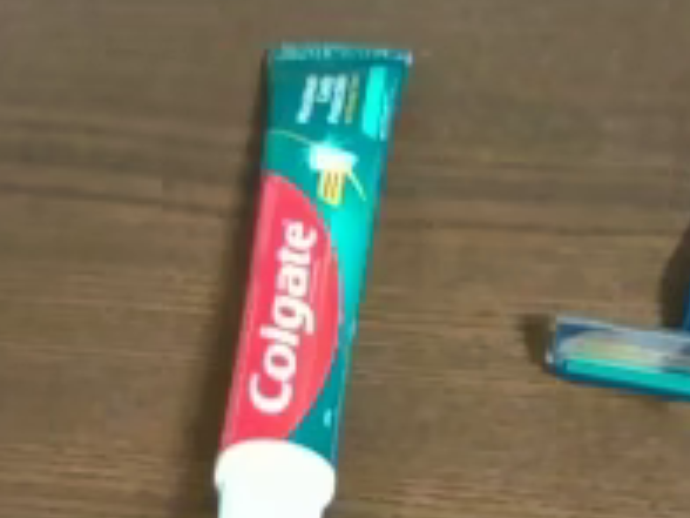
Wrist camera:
What is the distance between the camera and the spot at pixel (100, 364), in inches? Tell me briefly.
The camera is 9.0 in from the spot at pixel (100, 364).
If I'm looking through this camera, how far away is the spot at pixel (89, 371), in inches? Tell me briefly.
I'd say 9.0 in.
Distance from the spot at pixel (628, 209) to the spot at pixel (93, 442), in inches? Tell me briefly.
~5.1 in
